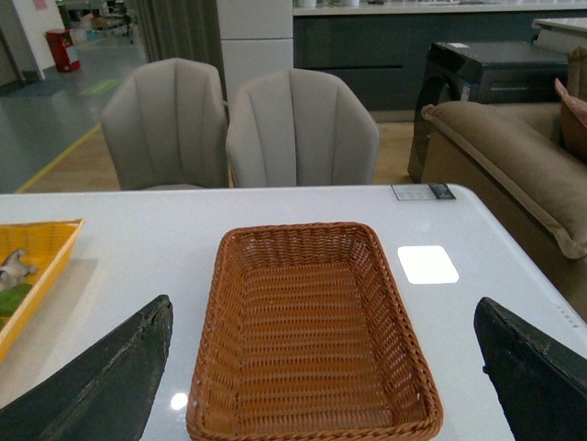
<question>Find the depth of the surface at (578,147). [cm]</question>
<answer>~120.8 centimeters</answer>
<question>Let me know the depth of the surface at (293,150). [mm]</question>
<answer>~1176 millimeters</answer>
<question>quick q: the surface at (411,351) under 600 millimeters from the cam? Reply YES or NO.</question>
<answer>YES</answer>
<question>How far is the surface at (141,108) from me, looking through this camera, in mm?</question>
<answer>~1355 millimeters</answer>
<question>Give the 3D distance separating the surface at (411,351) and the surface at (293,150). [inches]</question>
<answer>~34.3 inches</answer>
